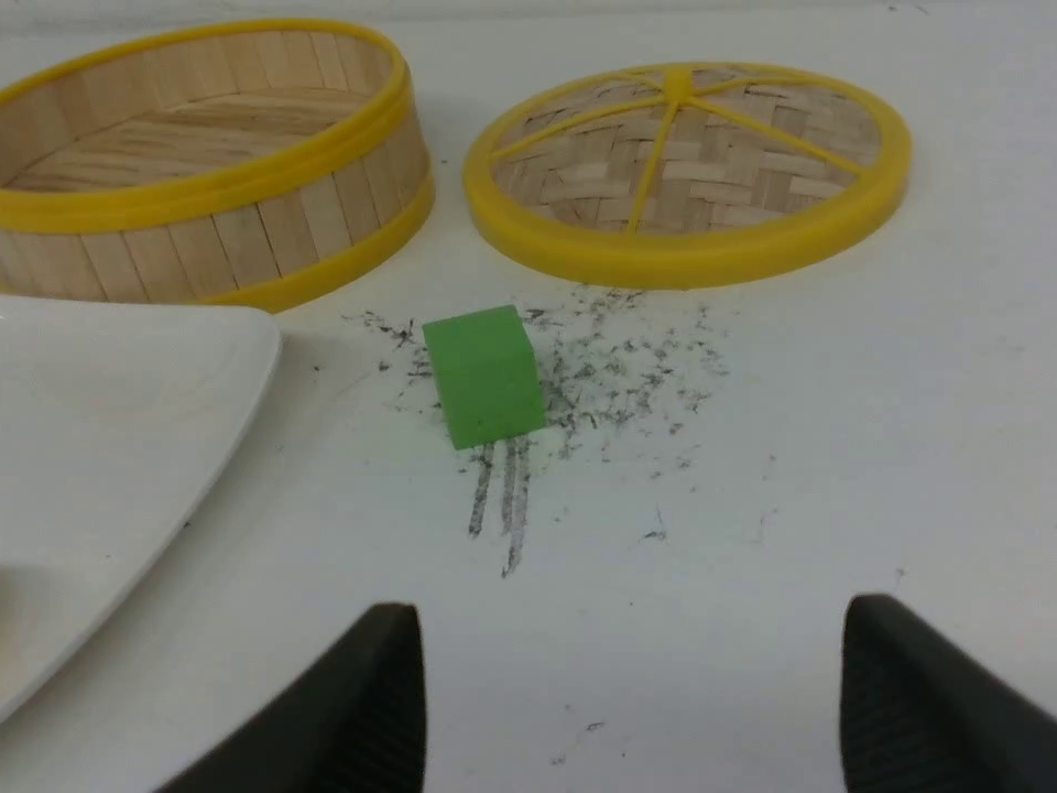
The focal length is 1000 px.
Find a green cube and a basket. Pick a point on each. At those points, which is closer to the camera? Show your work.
Green cube: pixel (480, 348), depth ≈ 34.7 cm
Basket: pixel (250, 185), depth ≈ 41.4 cm
Comparison: 34.7 < 41.4
Closer: green cube
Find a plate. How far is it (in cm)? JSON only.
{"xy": [60, 411], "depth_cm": 39.0}
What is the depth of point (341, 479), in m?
0.353
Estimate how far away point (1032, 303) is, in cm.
39.5
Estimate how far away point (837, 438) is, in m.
0.343
